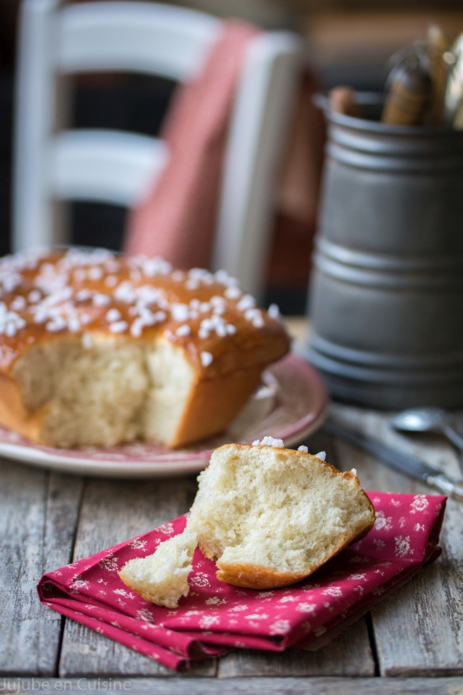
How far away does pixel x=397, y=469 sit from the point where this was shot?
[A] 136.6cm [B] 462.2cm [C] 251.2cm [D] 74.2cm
D

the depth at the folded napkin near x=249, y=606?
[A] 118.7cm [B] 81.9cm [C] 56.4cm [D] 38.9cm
C

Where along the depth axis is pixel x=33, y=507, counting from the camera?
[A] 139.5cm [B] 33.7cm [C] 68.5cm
C

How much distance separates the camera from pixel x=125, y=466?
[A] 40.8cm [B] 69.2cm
B

